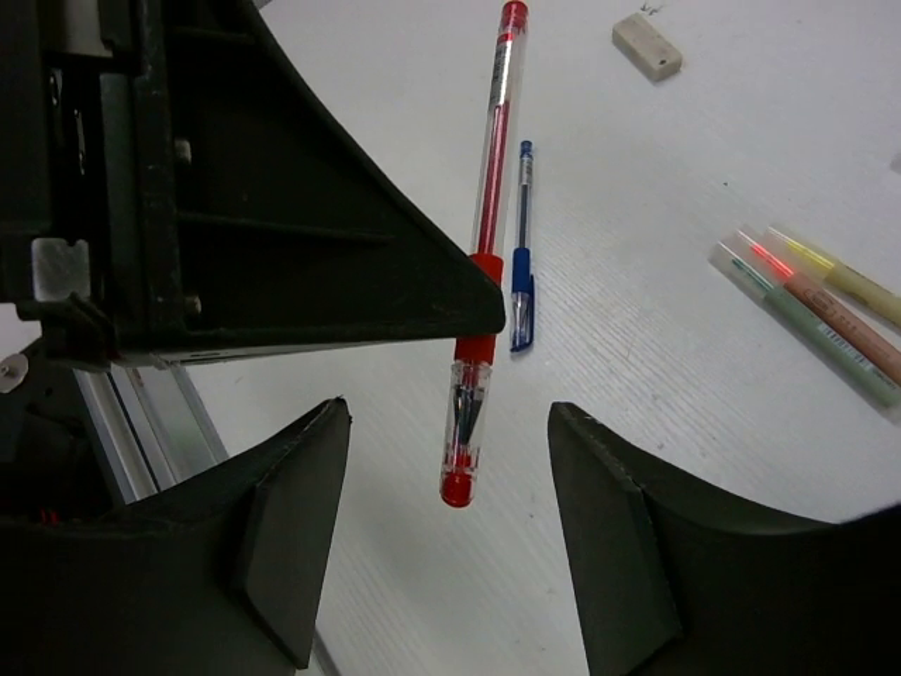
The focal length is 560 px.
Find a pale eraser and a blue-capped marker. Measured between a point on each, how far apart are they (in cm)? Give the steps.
Pale eraser: at (645, 48), depth ≈ 36.7 cm
Blue-capped marker: at (524, 282), depth ≈ 32.3 cm
Difference across the image ≈ 18.3 cm
Depth difference = 36.7 - 32.3 = 4.4 cm
Distance = sqrt(difference across the image^2 + depth difference^2) = sqrt(18.3^2 + 4.4^2) = 18.8 cm
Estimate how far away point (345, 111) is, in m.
0.427
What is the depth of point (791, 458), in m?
0.260
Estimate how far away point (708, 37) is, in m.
0.371
